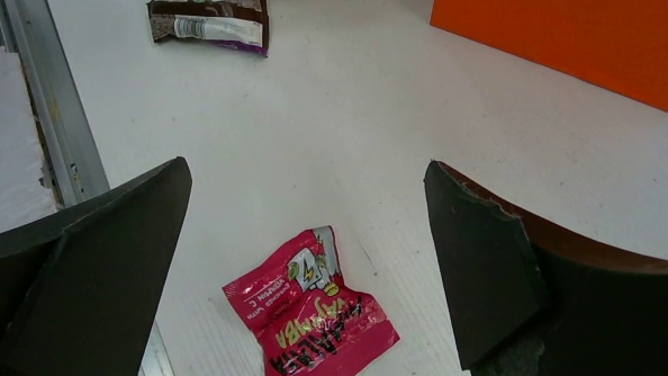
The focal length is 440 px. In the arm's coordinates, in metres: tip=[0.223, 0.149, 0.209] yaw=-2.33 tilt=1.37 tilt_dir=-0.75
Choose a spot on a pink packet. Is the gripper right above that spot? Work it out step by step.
Pink packet: pixel (321, 330)
Going straight down, the gripper lands at: (330, 265)
Gap right in the image ≈ -0.007 m
Gap up in the image ≈ -0.042 m
Image right, in the arm's axes = (cos(yaw), sin(yaw)) = (cos(-2.33), sin(-2.33)) = (-0.688, -0.725)
Image up, in the arm's axes = (-sin(yaw), cos(yaw)) = (0.725, -0.688)
Move = gap right × image right + gap up × image up = -0.007 × (-0.688, -0.725) + (-0.042) × (0.725, -0.688) = (-0.026, 0.034) m
Goal = tip + move = (0.223, 0.149) + (-0.026, 0.034) = (0.197, 0.183) m
Distance to move = √((-0.026)² + 0.034²) = 0.043 m
Lined up (within 0.02 m)? 0.043 ≥ 0.02, so no
